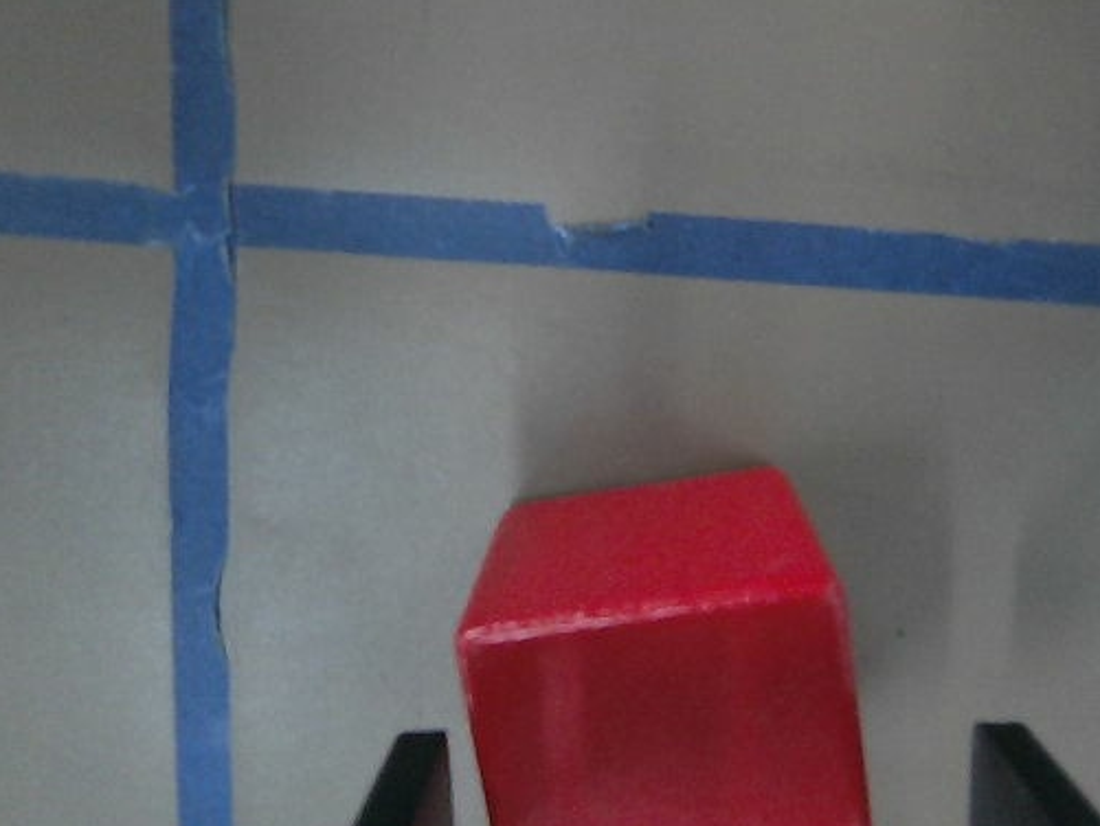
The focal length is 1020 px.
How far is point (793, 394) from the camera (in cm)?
17.0
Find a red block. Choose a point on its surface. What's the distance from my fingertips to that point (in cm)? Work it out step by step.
Where the fingertips would meet: pixel (705, 763), depth ≈ 16.0 cm
Red block: pixel (657, 675), depth ≈ 12.6 cm
Forward = object depth - fingertip depth = 12.6 - 16.0 = -3.4 cm
Right of the fingertips ≈ -0.8 cm
Down from the fingertips ≈ -2.3 cm
Total distance = √(forward² + right² + down²) = √((-3.4)² + (-0.8)² + (-2.3)²) = 4.2 cm
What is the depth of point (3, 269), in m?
0.166
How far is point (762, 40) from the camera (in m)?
0.157
